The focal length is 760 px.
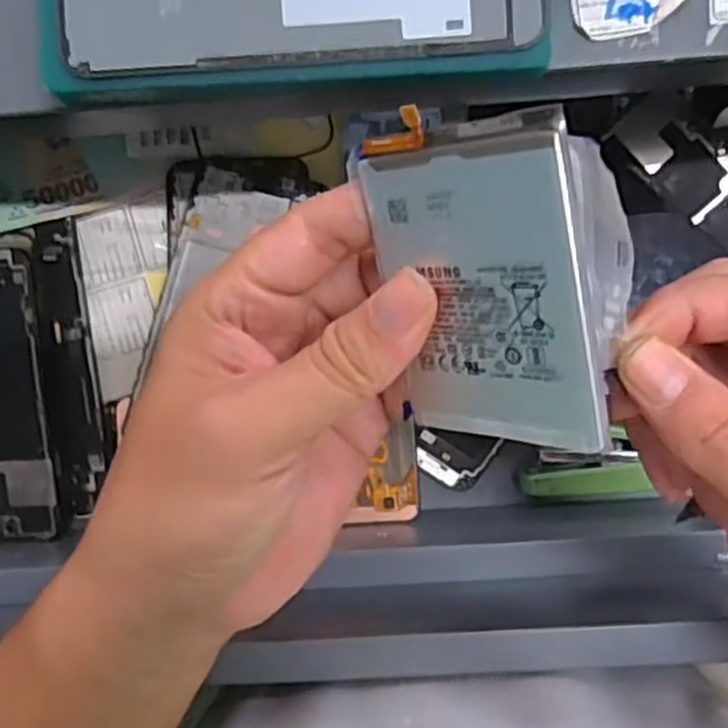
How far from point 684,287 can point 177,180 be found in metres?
0.269

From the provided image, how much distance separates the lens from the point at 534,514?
0.415 m

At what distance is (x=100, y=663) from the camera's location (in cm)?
23.4

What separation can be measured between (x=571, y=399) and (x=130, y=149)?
0.974 feet

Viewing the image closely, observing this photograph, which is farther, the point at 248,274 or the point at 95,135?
the point at 95,135

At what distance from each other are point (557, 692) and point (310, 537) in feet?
0.417

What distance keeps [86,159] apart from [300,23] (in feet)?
0.662

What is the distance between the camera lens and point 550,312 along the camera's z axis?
187 millimetres

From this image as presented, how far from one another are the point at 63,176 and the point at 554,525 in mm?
318

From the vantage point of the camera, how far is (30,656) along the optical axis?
9.33 inches

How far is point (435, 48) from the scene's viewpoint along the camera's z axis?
0.787 feet

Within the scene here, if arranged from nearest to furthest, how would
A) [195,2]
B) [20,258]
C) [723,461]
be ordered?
[723,461], [195,2], [20,258]

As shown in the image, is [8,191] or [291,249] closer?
[291,249]

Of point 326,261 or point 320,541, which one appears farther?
point 320,541

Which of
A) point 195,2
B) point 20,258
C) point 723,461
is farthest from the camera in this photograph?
point 20,258

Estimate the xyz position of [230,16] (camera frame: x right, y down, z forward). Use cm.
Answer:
(-4.3, -11.2, 24.1)

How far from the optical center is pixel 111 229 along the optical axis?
410 mm

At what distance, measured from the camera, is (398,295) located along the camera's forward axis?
20.7 cm

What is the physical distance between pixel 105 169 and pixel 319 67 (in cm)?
20.1

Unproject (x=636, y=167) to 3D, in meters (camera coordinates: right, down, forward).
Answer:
(0.142, -0.103, 0.397)

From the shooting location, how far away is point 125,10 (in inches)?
9.45

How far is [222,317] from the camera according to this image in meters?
0.227

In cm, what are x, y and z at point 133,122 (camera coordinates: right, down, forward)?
(-12.1, -12.7, 39.4)
